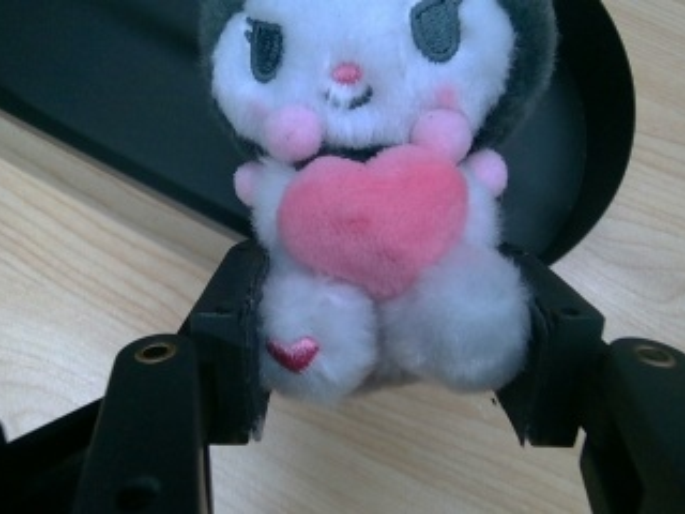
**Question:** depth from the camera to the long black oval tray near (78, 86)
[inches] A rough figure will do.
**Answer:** about 7 in

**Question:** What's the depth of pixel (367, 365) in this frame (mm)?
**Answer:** about 66 mm

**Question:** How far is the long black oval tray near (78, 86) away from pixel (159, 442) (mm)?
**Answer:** about 187 mm

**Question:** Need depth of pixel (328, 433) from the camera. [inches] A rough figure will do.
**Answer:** about 7 in

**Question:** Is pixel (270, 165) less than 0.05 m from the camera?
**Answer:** no

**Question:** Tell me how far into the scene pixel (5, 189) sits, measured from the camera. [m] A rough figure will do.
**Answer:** about 0.18 m

